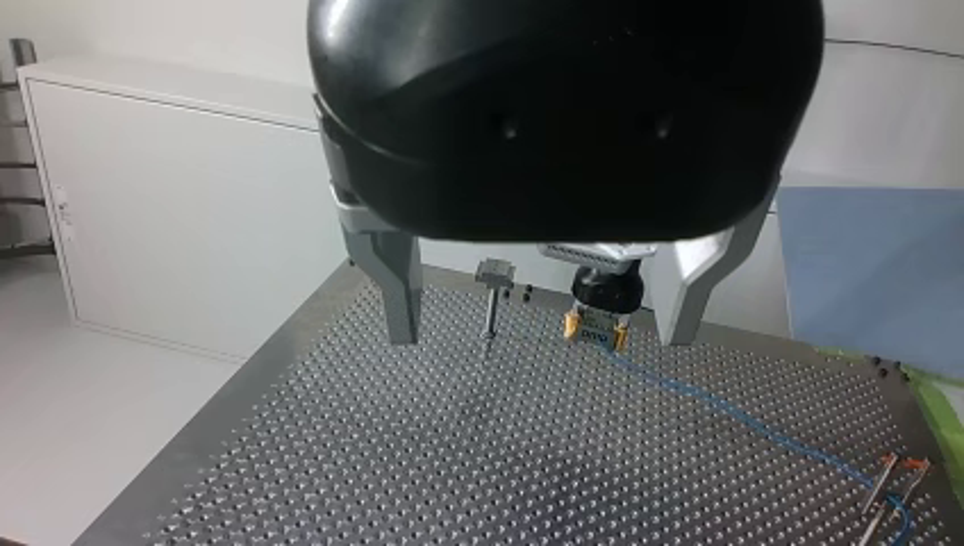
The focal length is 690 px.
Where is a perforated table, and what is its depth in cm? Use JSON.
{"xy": [433, 453], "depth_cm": 70.5}
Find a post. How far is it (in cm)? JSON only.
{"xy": [494, 299], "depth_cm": 88.6}
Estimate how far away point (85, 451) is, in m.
1.527
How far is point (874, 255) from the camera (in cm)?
120.0
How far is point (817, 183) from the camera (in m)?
1.499
